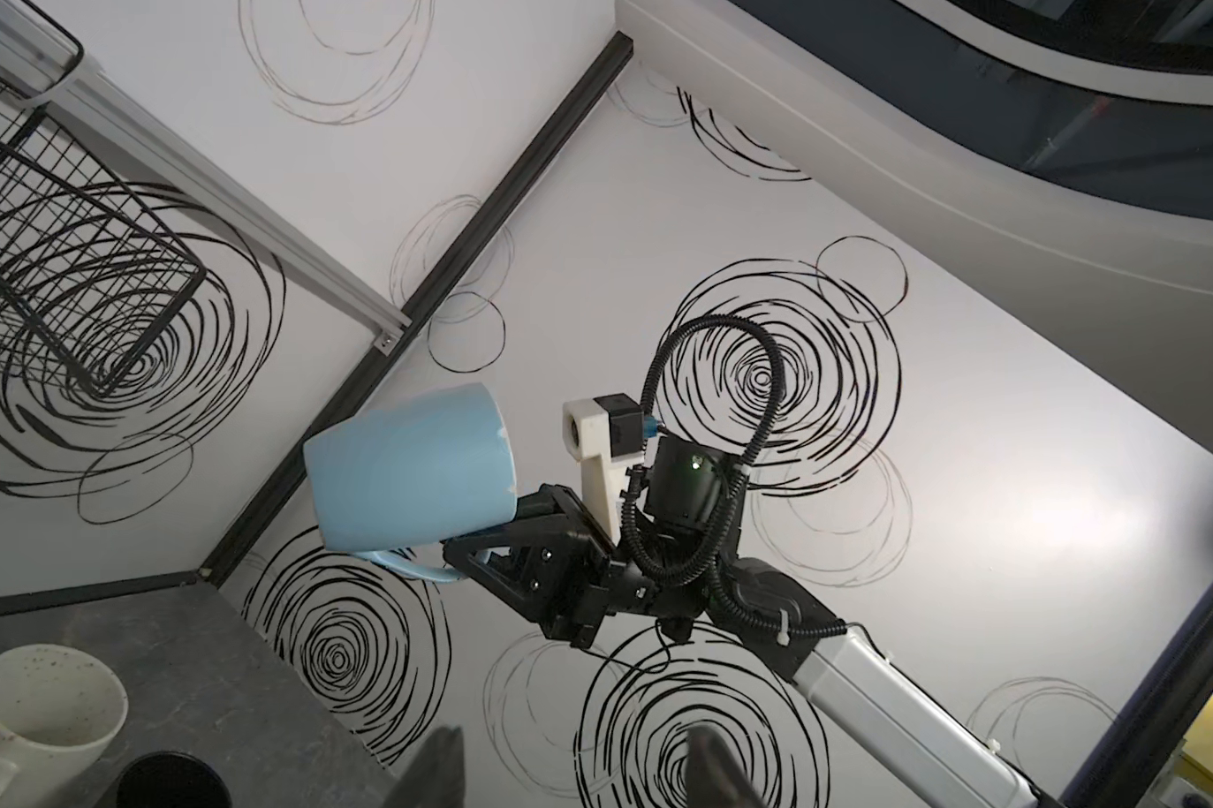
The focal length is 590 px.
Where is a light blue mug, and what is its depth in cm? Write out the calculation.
Position in the image: (413, 471)
Opposite edges: (316, 515), (513, 470)
Size in the image = sqrt((513 - 316)**2 + (515 - 470)**2) = 202 px
Real size ~ 10.6 cm
Depth = focal length * real size / size in the image = 590 * 10.6 / 202 = 31.0 cm
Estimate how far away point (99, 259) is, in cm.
47.4
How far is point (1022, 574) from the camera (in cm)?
73.4
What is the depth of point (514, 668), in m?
0.79
